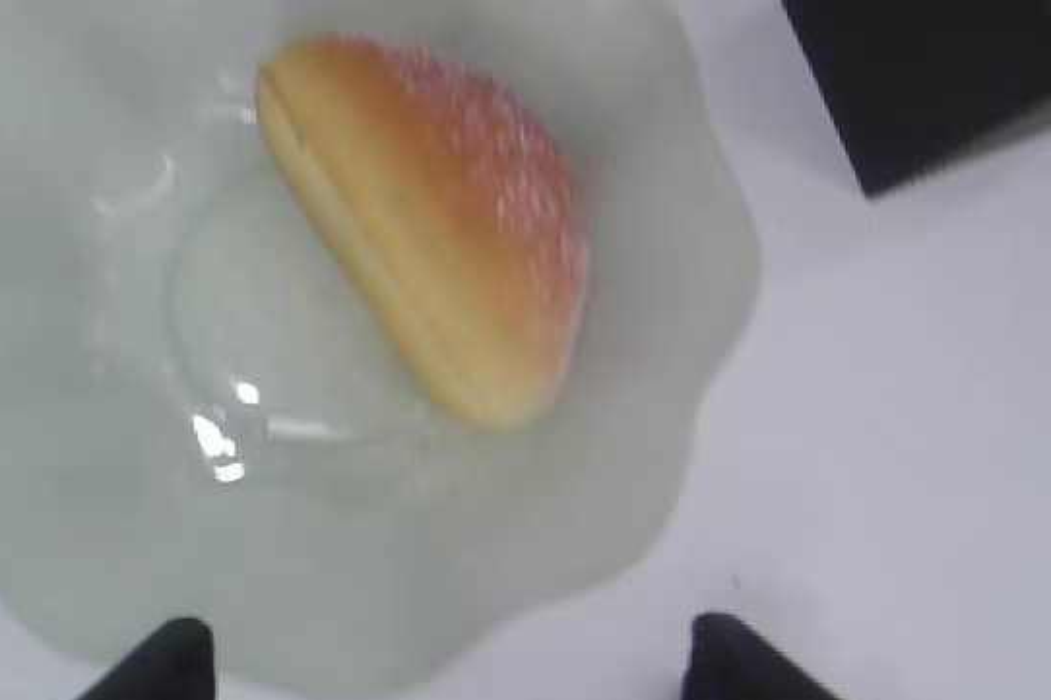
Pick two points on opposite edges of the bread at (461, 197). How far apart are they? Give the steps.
Real size ≈ 6.0 cm
Endpoints: (348, 272), (550, 139)
Apparent size = √((550 - 348)² + (272 - 139)²) = 242 px
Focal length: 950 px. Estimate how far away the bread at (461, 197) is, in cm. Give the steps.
Distance = focal length · real size / apparent size = 950 · 6.0 / 242 = 23.6 cm
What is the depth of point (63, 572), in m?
0.251
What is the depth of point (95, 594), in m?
0.280
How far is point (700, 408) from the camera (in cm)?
28.6
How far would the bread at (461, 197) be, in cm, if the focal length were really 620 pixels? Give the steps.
Distance = focal length · real size / apparent size = 620 · 6.0 / 242 = 15.4 cm
